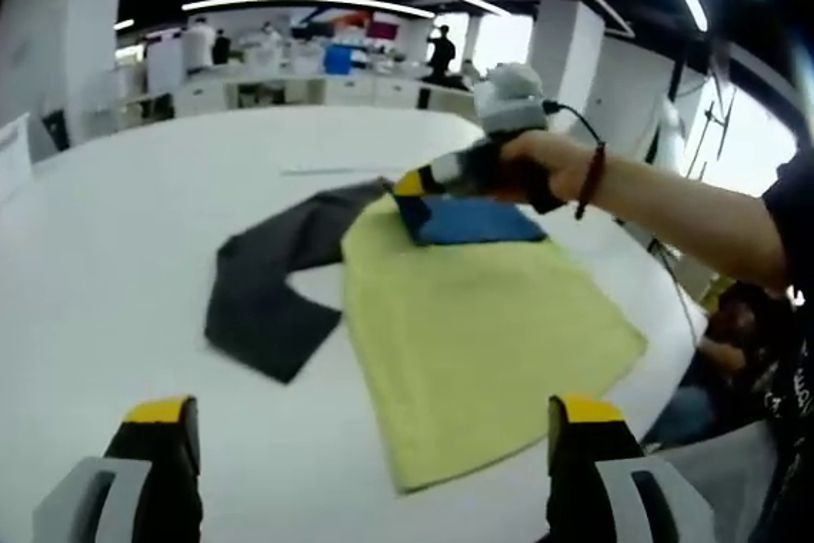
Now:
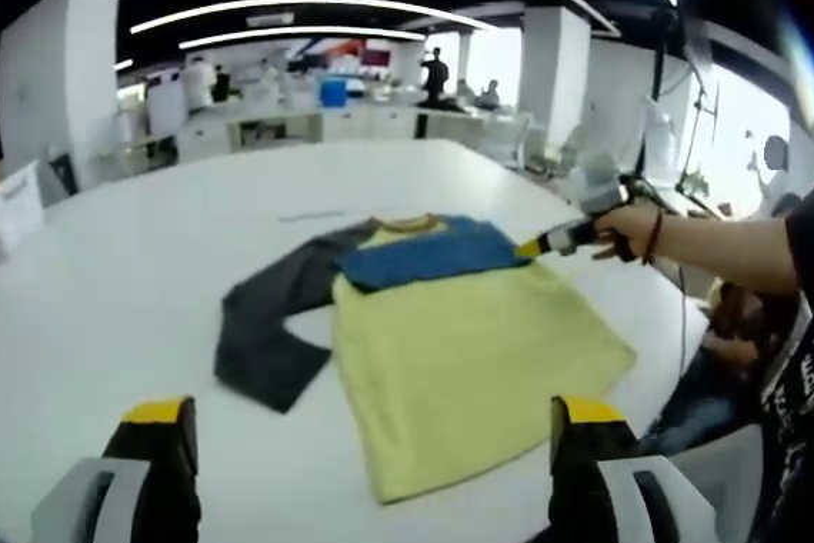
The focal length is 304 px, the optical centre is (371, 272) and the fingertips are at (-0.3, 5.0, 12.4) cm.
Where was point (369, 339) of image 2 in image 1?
[382, 306]
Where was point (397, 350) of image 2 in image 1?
[412, 320]
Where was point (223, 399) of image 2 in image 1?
[218, 366]
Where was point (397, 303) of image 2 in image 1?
[410, 268]
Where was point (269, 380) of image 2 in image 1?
[269, 346]
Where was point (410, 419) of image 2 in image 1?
[430, 395]
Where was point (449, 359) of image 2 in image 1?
[467, 331]
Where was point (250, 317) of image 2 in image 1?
[249, 273]
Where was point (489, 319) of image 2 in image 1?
[504, 291]
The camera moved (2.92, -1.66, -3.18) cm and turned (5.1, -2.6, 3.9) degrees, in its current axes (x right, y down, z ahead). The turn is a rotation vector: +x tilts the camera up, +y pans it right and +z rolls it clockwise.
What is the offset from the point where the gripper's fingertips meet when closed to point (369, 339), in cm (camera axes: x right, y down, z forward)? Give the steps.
Match in image 1: (382, 306)
Lens distortion: small
With the camera's turn undone = (382, 306) rotated by (-5.1, 2.6, -3.9) degrees = (399, 333)
Disparity in x = 399 - 369 = 30 px
Pixels from centre = 399 - 371 = 28 px
Depth = (focal length * move right - pixels from centre * move ahead) / disparity = (304 * 2.92 - 28 * (-3.18)) / 30 = (887.68 - (-89.04)) / 30 = 976.72 / 30 = 32.6 cm
Right of the camera = (x - centre x) * depth / focal length = (369 - 371) * 32.6 / 304 = -0.2 cm
Down from the camera = (y - centre y) * depth / focal length = (339 - 272) * 32.6 / 304 = 7.2 cm
From the fingertips = (right, down, depth) - fingertips = (-0.2, 7.2, 32.6) - (-0.3, 5.0, 12.4) = (0.1, 2.2, 20.2) cm
Between the fingers? no
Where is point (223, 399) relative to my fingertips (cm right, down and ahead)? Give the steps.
Match in image 1: (218, 366)
Lens distortion: too large to triangulate
Estimated depth ~ 24.7 cm
Right of the camera ~ -14.1 cm
Down from the camera ~ 12.0 cm
From the fingertips = (right, down, depth) - fingertips = (-14.1, 12.0, 24.7) - (-0.3, 5.0, 12.4) = (-13.8, 7.0, 12.3) cm
Between the fingers? no
